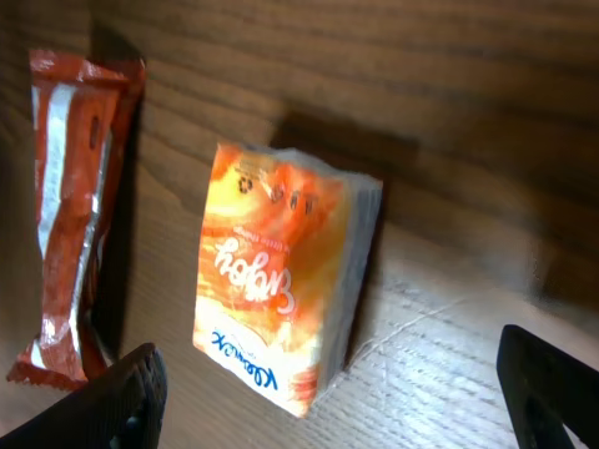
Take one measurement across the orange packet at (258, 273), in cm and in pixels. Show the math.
Real size ≈ 5.1 cm
Edge pixels: (199, 260), (355, 296)
Size in the image = √((355 - 199)² + (296 - 260)²) = 160 px
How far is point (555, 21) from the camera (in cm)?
10.1
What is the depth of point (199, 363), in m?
0.186
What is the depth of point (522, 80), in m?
0.106
